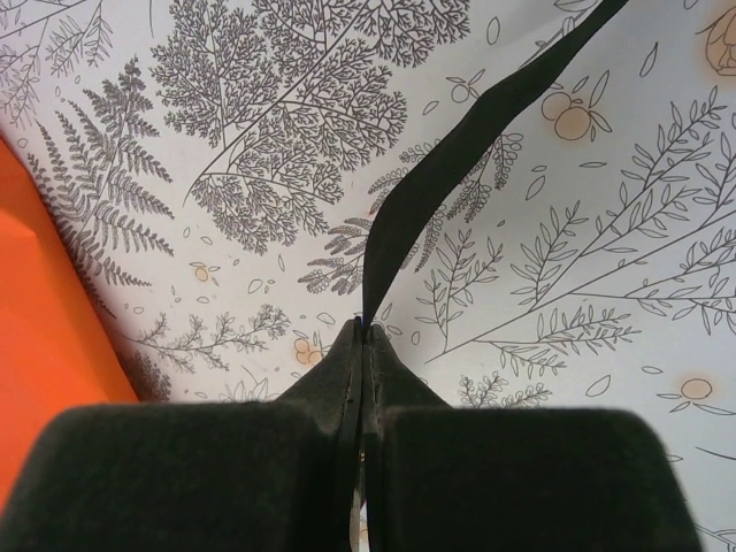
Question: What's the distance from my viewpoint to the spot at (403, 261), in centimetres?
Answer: 17.4 centimetres

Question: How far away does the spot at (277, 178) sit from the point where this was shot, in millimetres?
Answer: 188 millimetres

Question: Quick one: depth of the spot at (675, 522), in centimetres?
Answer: 2.9 centimetres

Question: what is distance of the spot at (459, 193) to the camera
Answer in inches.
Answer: 6.3 inches

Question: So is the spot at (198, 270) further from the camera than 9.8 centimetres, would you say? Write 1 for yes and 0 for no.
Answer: 1

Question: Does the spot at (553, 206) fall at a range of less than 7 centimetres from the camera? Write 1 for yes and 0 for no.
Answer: 0

